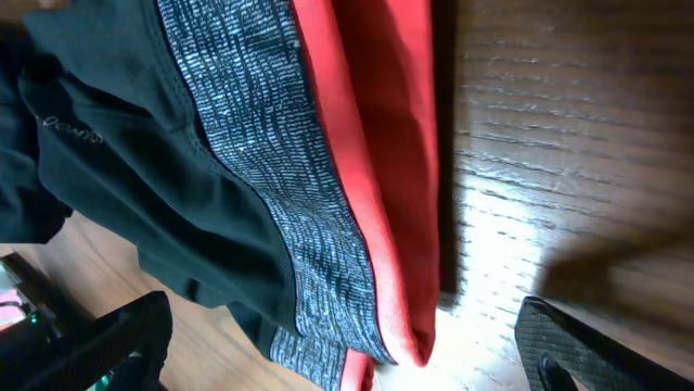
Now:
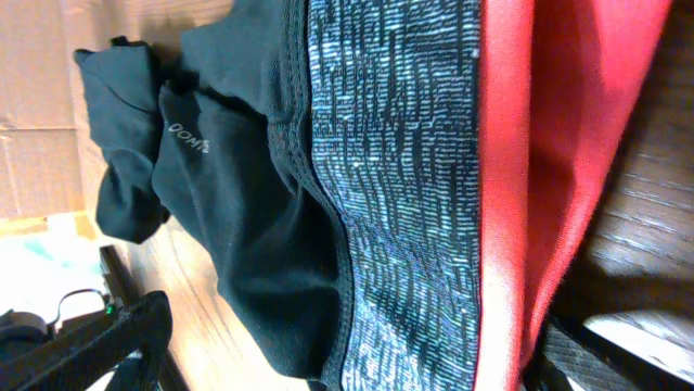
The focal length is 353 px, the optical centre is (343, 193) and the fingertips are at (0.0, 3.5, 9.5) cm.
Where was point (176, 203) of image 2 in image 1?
[73, 197]
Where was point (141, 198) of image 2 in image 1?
[31, 197]
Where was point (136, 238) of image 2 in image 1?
[40, 239]
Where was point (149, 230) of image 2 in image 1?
[53, 228]
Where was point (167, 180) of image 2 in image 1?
[57, 176]
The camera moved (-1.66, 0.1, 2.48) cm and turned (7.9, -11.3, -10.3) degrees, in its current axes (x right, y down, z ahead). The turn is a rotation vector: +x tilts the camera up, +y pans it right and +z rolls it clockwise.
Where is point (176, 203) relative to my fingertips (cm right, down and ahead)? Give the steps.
Same point in image 1: (73, 197)
Lens distortion: small
With the camera's turn undone = (73, 197) rotated by (-7.9, 11.3, 10.3) degrees = (168, 205)
Disparity in x = 168 - 176 = -8 px, too small to triangulate
Depth by eye ≈ 20.4 cm
Right of the camera = (x - centre x) * depth / focal length = (176 - 343) * 20.4 / 353 = -9.7 cm
Down from the camera = (y - centre y) * depth / focal length = (203 - 193) * 20.4 / 353 = 0.6 cm
From the fingertips = (right, down, depth) - fingertips = (-9.7, 0.6, 20.4) - (0.0, 3.5, 9.5) = (-9.7, -2.9, 10.9) cm
Is that point where the fingertips would close? no
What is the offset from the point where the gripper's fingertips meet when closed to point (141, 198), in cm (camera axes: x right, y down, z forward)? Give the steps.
Same point in image 1: (31, 197)
Lens distortion: small
With the camera's turn undone = (31, 197) rotated by (-7.9, 11.3, 10.3) degrees = (137, 199)
Disparity in x = 137 - 141 = -4 px, too small to triangulate
Depth by eye ≈ 25.1 cm
Right of the camera = (x - centre x) * depth / focal length = (141 - 343) * 25.1 / 353 = -14.4 cm
Down from the camera = (y - centre y) * depth / focal length = (198 - 193) * 25.1 / 353 = 0.4 cm
From the fingertips = (right, down, depth) - fingertips = (-14.4, 0.4, 25.1) - (0.0, 3.5, 9.5) = (-14.4, -3.1, 15.6) cm
Is that point where the fingertips would close? no
